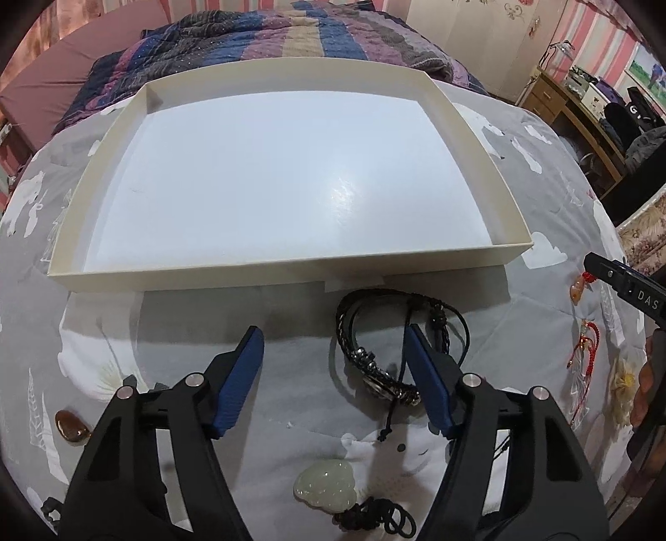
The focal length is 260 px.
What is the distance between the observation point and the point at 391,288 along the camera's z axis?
0.147 metres

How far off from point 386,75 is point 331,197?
0.611ft

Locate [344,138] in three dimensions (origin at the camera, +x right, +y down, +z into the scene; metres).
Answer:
(0.010, -0.106, 0.197)

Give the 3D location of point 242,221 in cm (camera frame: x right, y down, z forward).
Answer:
(-5.7, -2.8, 15.4)

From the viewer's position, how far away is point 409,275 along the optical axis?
15.2 centimetres

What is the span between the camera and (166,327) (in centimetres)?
12.1

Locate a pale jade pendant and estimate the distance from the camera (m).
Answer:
(324, 482), 0.098 m

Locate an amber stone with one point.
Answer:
(71, 426)

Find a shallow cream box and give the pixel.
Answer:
(63, 233)

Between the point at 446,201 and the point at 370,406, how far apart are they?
0.154m

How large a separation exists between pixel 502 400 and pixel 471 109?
0.345 meters

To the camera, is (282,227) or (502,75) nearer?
(282,227)

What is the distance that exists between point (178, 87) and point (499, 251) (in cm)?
33.9

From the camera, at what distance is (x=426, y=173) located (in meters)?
0.191

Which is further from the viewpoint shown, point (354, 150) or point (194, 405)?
point (354, 150)

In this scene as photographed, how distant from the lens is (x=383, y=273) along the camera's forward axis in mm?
145

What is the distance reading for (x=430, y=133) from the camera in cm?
21.8

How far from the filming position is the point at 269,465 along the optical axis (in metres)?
0.099

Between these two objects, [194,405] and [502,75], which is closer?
[194,405]

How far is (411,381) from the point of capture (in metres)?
0.126
